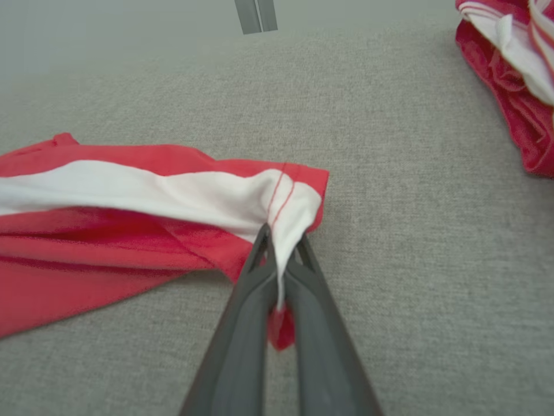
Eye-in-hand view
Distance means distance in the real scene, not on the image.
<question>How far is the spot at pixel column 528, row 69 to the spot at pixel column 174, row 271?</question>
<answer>0.186 m</answer>
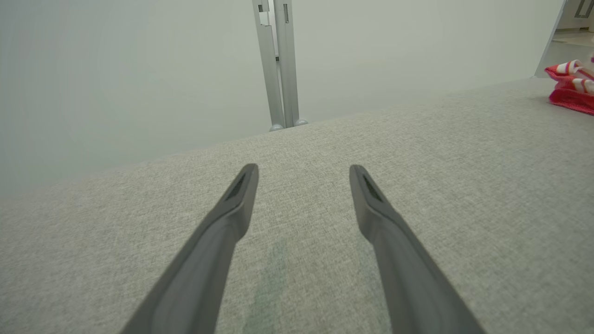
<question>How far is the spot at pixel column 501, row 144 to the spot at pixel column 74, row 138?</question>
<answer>0.695 m</answer>
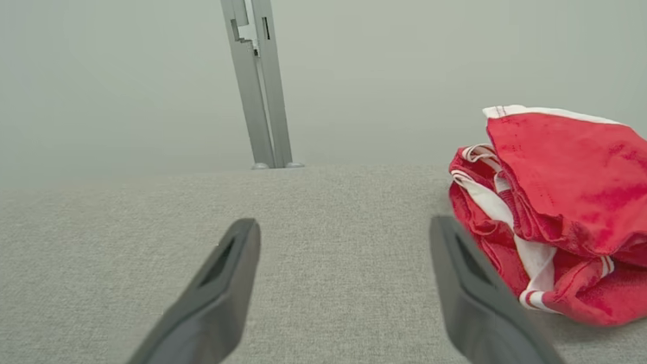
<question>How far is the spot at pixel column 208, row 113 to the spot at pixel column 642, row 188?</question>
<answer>0.676 m</answer>
